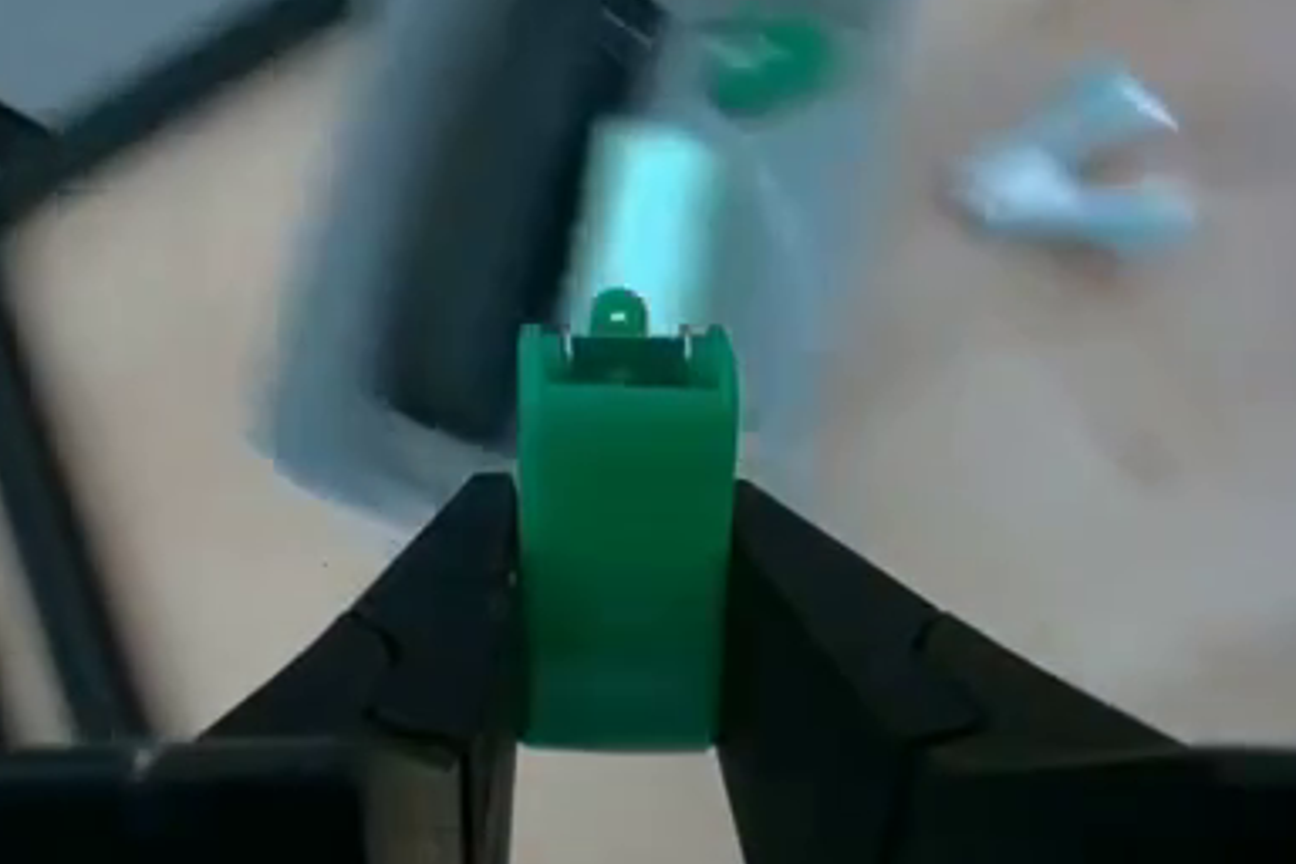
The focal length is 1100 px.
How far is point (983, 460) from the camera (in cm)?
31.2
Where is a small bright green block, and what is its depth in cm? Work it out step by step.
Pixel: (629, 396)
Endpoints: (520, 517), (729, 523)
Apparent size = sqrt((729 - 520)**2 + (523 - 517)**2) = 209 px
Real size ~ 1.7 cm
Depth = focal length * real size / apparent size = 1100 * 1.7 / 209 = 8.9 cm
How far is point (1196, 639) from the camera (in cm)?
29.0
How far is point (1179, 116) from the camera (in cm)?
31.0
